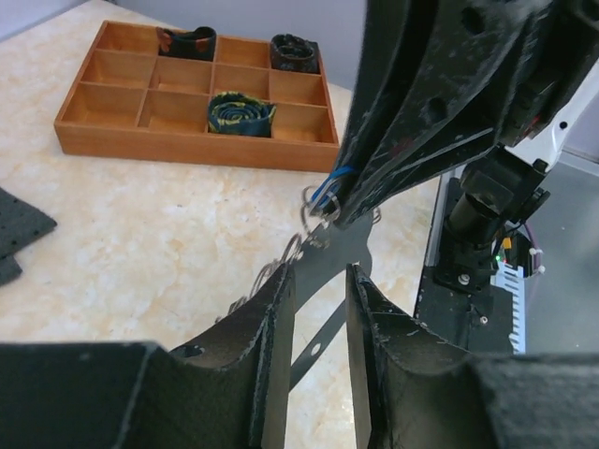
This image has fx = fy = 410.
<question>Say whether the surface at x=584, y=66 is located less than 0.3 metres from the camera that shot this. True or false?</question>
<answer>true</answer>
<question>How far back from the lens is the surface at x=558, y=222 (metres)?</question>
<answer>0.586 metres</answer>
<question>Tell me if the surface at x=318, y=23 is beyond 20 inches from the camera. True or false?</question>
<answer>true</answer>
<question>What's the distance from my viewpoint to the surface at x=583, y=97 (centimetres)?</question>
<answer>36.2 centimetres</answer>
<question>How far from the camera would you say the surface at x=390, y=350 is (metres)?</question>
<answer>0.075 metres</answer>
